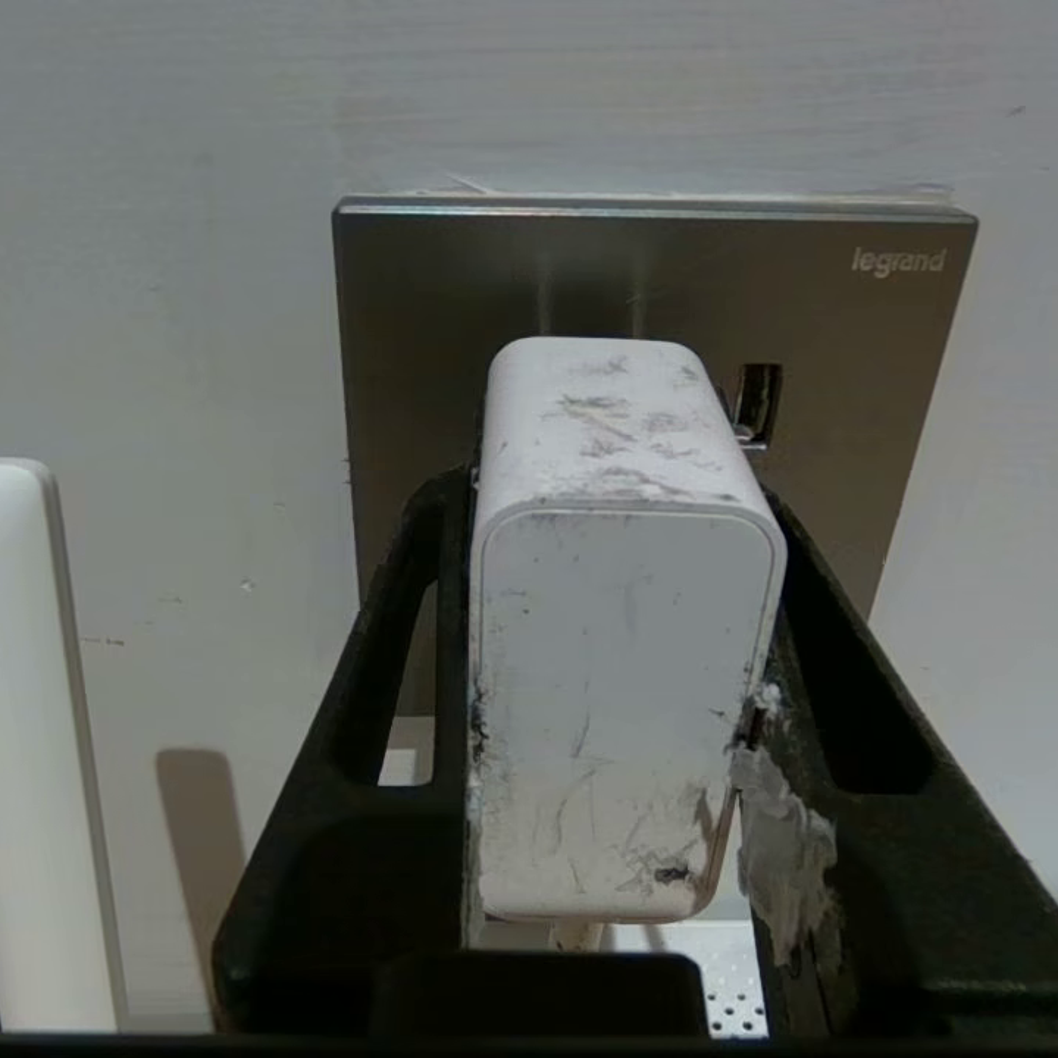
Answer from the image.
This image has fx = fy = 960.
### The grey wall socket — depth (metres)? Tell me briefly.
About 0.134 m from the camera.

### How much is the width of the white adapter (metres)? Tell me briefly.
0.030 m

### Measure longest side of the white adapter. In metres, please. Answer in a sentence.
My estimate is 0.070 m.

